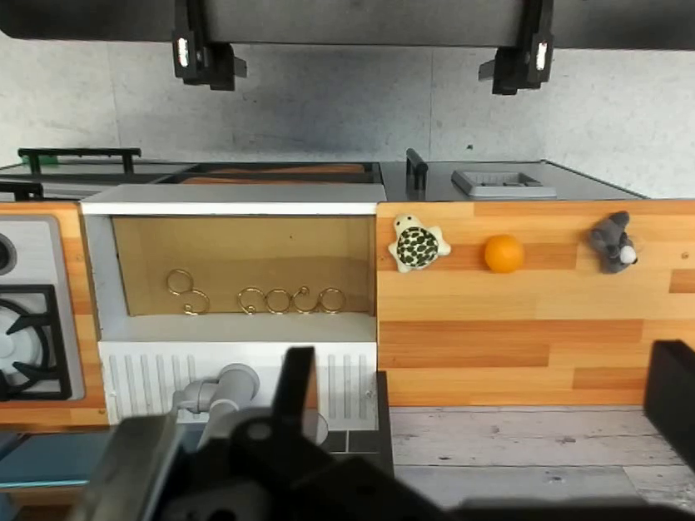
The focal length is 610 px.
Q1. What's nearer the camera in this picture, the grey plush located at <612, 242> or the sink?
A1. The grey plush.

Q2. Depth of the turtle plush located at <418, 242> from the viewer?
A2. 67.2 cm.

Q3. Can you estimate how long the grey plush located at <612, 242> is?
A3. 6.1 cm.

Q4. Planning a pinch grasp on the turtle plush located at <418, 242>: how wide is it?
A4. 6.2 cm.

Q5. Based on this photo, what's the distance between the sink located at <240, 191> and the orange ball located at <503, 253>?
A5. 33.2 cm.

